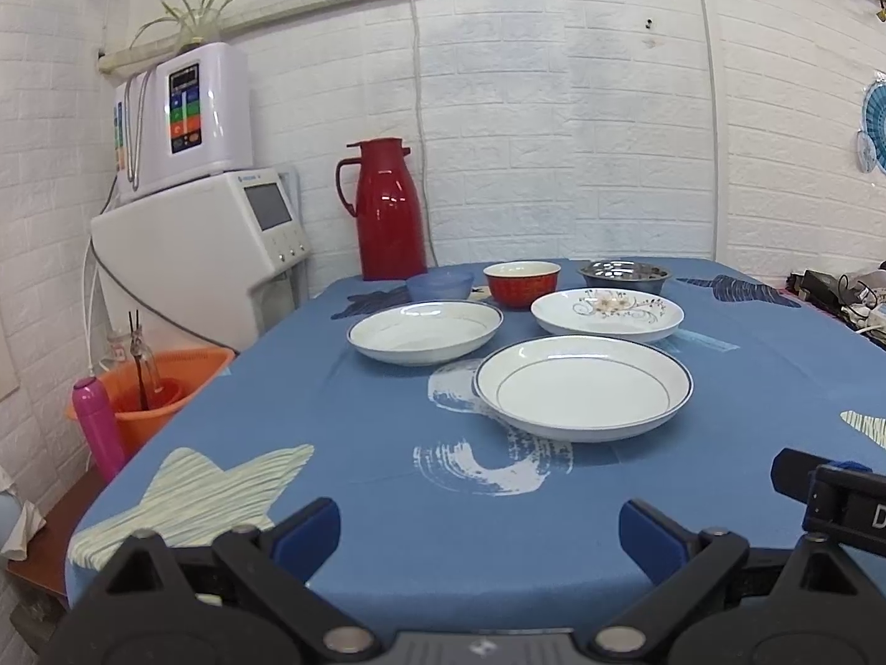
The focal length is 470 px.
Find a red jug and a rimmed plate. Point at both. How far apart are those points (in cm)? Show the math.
Red jug: at (383, 210), depth ~ 85.1 cm
Rimmed plate: at (583, 390), depth ~ 39.4 cm
Gap in the image plane ~ 45.7 cm
Depth gap = 85.1 - 39.4 = 45.7 cm
Distance = sqrt(gap in the image plane**2 + depth gap**2) = sqrt(45.7**2 + 45.7**2) = 64.6 cm
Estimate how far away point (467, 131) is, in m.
0.886
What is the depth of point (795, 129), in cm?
85.0
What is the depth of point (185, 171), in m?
0.684
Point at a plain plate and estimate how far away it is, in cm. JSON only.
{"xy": [424, 332], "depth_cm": 55.2}
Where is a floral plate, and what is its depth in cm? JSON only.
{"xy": [607, 313], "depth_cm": 58.7}
